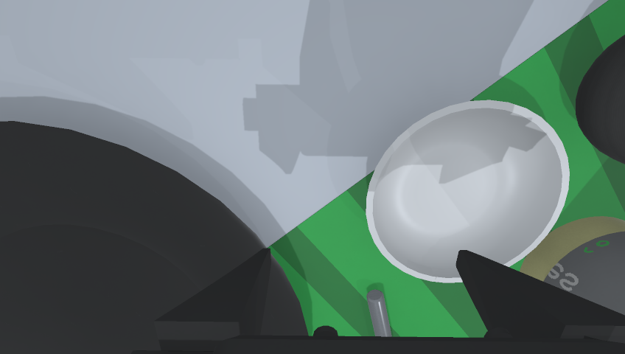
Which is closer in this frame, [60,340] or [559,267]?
[559,267]

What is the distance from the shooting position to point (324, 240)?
150 mm

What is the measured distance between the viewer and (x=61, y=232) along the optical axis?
0.477 ft

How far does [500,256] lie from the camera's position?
0.134 meters

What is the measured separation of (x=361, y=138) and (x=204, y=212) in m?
0.083

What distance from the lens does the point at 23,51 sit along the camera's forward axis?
0.120 metres

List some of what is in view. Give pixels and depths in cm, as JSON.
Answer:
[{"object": "bowl", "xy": [467, 189], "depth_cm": 13.5}, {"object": "plate", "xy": [110, 245], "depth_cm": 14.8}]

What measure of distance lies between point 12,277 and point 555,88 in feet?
0.979

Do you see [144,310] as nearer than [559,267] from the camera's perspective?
No

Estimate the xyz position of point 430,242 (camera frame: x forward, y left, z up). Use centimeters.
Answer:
(14.3, -6.2, -3.4)

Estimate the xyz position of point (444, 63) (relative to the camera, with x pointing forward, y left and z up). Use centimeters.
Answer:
(12.0, -5.8, 5.0)

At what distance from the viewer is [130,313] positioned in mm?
164

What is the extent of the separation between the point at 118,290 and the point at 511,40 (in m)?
0.237

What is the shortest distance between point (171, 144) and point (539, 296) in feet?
0.490

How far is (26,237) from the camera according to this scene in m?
0.146

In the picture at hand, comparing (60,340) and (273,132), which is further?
(60,340)

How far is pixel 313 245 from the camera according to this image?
0.151 meters

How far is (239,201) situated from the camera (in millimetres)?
143
